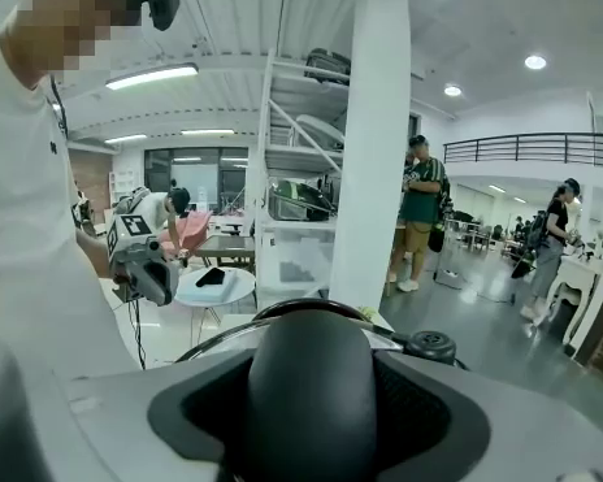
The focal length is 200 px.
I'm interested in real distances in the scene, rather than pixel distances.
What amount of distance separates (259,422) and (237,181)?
6.341 meters

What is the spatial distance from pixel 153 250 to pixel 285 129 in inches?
76.72

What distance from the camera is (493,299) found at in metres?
1.762

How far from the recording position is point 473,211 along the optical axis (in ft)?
17.861

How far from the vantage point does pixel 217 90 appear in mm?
2848

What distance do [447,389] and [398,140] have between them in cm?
105.5

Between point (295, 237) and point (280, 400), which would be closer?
point (280, 400)

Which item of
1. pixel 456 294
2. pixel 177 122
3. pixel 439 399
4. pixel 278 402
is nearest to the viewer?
pixel 439 399

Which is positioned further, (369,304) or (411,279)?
(411,279)

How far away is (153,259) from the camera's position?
1.084 feet

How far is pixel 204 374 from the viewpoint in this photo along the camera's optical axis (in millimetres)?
67

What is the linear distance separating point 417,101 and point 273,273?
23.765ft

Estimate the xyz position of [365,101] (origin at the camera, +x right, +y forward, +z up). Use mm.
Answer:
(293, 813, 672)

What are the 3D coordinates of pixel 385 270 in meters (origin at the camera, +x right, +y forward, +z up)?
(0.455, 0.999, -0.159)

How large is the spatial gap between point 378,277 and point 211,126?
493.9cm

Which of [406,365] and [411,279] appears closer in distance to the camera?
[406,365]

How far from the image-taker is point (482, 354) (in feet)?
3.305

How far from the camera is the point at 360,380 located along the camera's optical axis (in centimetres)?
8.1

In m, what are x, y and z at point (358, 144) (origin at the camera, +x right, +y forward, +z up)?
(0.260, 0.867, 0.461)

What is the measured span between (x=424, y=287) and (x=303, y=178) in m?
1.944

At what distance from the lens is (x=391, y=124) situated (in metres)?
0.829

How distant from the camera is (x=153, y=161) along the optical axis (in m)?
5.398

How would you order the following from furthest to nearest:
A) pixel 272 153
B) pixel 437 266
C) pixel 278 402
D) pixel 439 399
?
1. pixel 437 266
2. pixel 272 153
3. pixel 278 402
4. pixel 439 399
